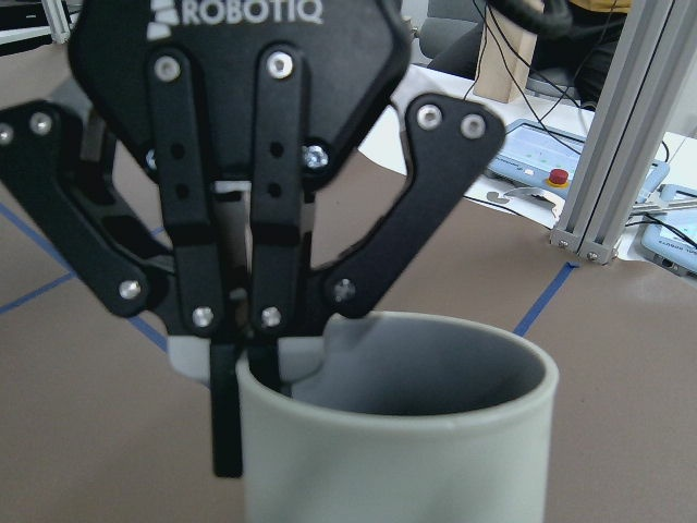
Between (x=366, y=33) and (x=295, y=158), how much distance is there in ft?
0.112

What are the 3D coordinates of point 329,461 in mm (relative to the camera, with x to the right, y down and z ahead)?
(-5, 47, 118)

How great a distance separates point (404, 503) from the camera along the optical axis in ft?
0.381

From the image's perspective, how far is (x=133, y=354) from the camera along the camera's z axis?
1.463 feet

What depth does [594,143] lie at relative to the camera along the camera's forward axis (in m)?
0.494

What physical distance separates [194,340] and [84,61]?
7.6 cm

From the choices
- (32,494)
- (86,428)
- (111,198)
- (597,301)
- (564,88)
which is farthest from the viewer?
(564,88)

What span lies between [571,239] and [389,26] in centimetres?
49.8

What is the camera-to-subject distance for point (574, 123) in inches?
43.10

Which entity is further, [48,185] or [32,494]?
[32,494]

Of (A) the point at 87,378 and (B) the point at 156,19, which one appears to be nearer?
(B) the point at 156,19

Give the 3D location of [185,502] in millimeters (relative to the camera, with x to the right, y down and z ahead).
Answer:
(-112, 166, 344)

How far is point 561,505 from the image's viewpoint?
348 millimetres

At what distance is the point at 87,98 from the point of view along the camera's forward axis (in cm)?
12.7

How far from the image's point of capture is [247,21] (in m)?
0.120

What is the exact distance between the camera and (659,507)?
1.141 feet

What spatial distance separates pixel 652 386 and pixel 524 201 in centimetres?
42.6

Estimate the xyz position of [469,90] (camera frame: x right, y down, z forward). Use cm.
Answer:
(29.3, -41.2, 122.9)

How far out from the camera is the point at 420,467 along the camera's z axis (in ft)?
0.377

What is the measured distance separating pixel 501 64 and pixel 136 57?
3.857 ft

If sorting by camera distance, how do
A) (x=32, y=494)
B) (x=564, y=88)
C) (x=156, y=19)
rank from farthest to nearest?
(x=564, y=88) → (x=32, y=494) → (x=156, y=19)

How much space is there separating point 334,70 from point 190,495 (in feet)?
1.070

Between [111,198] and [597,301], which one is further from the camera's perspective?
[597,301]
